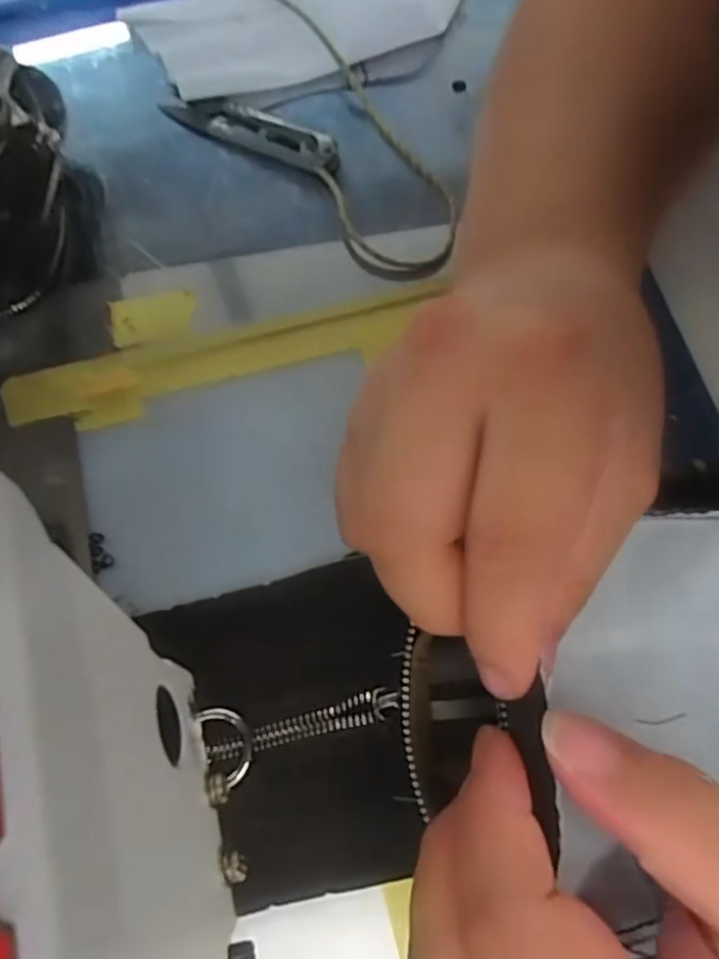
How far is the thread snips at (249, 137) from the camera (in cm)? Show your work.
Endpoints: (161, 105), (339, 165)
Actual span: about 9.5 cm
Span in the image = sqrt((339 - 161)^2 + (165 - 105)^2) = 188 px
Focal length: about 650 px
Depth = focal length * actual span / span in the image = 650 * 9.5 / 188 = 32.8 cm
